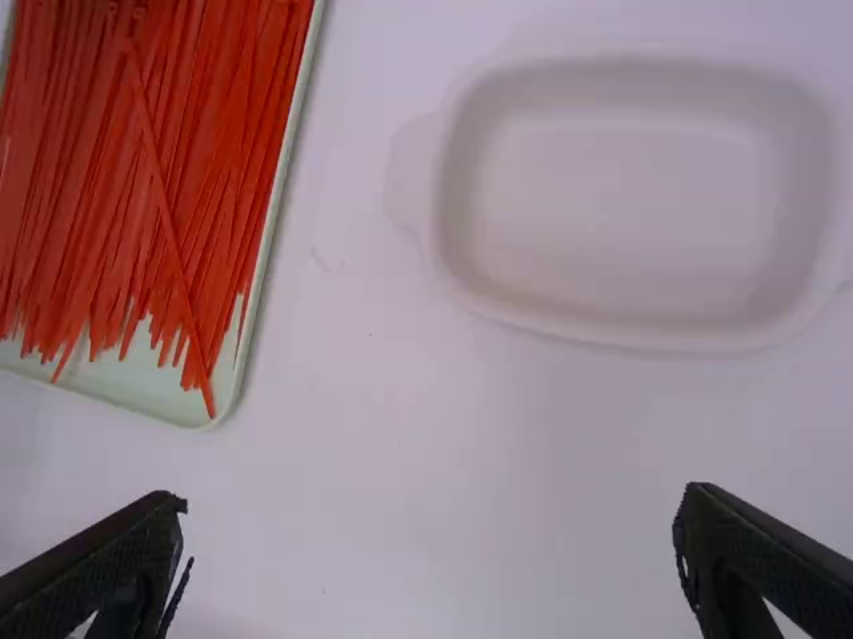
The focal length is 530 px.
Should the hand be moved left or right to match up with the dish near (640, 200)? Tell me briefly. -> Right, that's it.
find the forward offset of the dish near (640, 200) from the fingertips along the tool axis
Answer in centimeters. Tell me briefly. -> 21.4 centimeters along the approach axis.
